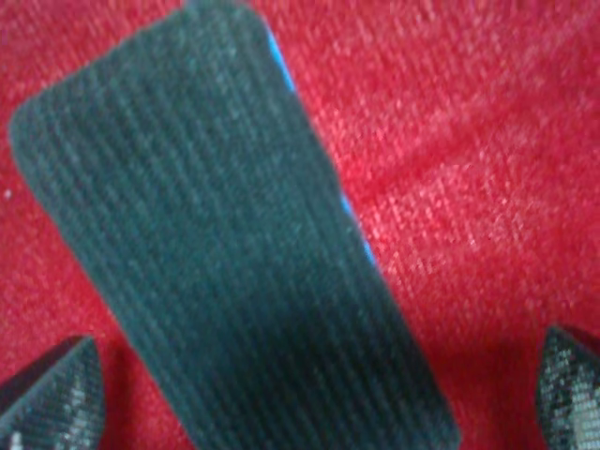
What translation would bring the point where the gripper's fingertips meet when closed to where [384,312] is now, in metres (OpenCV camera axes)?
(0.013, -0.014, -0.008)

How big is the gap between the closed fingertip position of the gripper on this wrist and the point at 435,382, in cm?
2.5

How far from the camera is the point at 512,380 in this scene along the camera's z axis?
148 millimetres

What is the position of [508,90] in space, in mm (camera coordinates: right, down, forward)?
(47, -31, 126)

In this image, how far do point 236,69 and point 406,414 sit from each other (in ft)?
0.25

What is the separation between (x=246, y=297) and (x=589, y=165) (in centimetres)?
8.5

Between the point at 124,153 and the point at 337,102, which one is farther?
the point at 337,102

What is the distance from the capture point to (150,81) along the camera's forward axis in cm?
9.9

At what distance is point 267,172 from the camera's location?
0.10m

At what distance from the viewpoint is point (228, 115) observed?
100 millimetres

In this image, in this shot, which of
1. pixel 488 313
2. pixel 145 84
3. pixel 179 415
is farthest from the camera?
pixel 488 313

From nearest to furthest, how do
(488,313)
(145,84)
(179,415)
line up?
(145,84) → (179,415) → (488,313)

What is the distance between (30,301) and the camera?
0.14m

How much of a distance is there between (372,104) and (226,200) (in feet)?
0.15

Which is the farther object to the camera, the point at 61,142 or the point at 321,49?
the point at 321,49

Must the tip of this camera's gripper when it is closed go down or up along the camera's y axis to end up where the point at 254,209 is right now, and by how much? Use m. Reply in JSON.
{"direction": "up", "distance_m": 0.034}

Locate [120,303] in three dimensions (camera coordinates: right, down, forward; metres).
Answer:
(-0.035, 0.015, 0.112)

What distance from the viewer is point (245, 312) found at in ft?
0.36

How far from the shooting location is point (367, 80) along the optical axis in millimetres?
126

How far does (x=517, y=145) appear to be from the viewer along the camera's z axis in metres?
0.13

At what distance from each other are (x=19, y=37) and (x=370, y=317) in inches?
3.75

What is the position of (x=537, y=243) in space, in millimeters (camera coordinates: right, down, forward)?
(58, 4, 137)

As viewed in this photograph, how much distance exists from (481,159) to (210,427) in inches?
3.33

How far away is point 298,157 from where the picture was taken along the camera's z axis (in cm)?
10.4

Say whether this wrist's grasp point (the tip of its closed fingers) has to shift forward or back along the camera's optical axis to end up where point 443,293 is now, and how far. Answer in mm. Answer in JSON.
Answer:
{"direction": "forward", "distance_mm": 22}

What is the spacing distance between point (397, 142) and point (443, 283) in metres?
0.04
